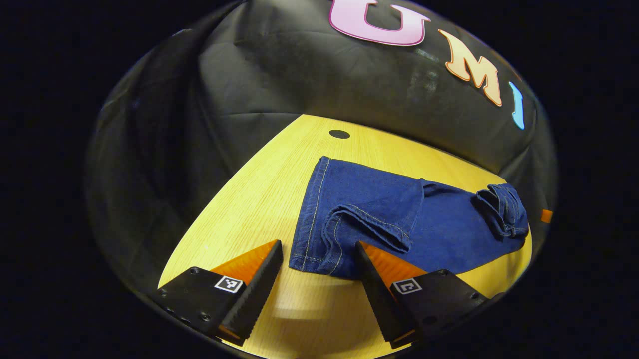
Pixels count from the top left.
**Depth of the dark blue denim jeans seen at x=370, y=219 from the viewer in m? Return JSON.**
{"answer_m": 0.160}

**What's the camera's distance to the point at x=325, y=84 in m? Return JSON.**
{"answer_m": 0.377}

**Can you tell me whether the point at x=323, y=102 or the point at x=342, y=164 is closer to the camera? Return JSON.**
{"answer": "point at x=342, y=164"}

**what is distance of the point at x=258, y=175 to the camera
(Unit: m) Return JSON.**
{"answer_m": 0.221}

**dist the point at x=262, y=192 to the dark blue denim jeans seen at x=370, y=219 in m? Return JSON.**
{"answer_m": 0.136}

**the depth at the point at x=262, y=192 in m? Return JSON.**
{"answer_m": 0.197}

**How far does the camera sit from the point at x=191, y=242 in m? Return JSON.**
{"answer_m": 0.119}

